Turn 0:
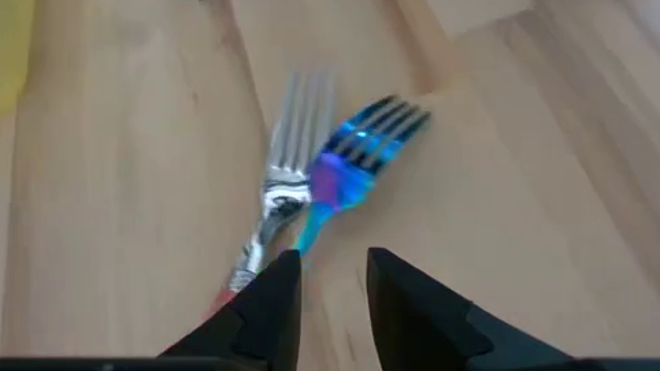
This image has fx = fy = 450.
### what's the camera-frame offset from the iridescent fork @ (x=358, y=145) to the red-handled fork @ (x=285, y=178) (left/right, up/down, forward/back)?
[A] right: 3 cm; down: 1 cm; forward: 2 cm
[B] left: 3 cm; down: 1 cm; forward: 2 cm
[B] left: 3 cm; down: 1 cm; forward: 2 cm

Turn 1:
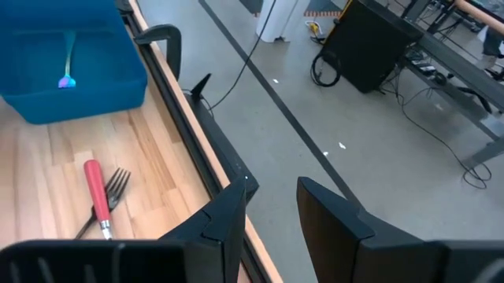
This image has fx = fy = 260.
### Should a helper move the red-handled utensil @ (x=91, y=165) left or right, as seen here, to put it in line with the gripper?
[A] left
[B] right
[B] right

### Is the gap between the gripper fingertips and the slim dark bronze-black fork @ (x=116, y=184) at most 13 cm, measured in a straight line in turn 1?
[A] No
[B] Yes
[A] No

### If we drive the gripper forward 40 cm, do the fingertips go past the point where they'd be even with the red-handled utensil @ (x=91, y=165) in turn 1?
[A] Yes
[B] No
[A] Yes

